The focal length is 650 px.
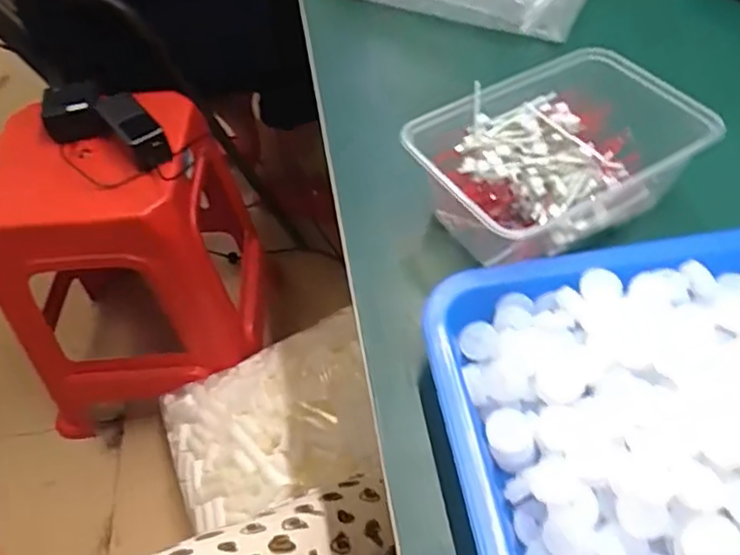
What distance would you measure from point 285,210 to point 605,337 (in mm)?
1273

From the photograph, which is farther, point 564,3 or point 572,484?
point 564,3

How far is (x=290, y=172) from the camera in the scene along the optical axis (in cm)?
151.9

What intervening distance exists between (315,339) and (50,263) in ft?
1.283

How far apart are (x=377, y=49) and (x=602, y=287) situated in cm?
38.8

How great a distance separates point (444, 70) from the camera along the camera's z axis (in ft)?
1.968

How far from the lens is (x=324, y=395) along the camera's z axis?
0.898 meters

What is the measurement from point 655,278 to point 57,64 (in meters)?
1.175

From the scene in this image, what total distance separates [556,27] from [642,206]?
242mm

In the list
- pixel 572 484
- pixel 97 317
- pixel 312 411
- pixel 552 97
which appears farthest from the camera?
pixel 97 317

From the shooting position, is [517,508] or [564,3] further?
[564,3]

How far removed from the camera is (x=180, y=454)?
3.158 feet

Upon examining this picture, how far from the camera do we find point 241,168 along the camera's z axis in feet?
4.917

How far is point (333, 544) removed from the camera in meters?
0.506

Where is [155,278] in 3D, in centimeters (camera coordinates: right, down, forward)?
(-32.4, 0.2, 97.9)

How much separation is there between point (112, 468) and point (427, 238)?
3.105ft

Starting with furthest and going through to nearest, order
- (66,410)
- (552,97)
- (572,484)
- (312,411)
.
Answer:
(66,410) → (312,411) → (552,97) → (572,484)

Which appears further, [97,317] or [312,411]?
[97,317]

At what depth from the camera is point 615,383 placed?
0.311m

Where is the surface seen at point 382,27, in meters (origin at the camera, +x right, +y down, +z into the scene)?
(0.012, -0.245, 0.637)

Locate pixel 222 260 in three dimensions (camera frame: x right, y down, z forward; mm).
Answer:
(-331, -38, 1455)

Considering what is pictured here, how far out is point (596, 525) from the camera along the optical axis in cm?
27.2

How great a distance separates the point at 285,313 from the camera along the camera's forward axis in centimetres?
122.0
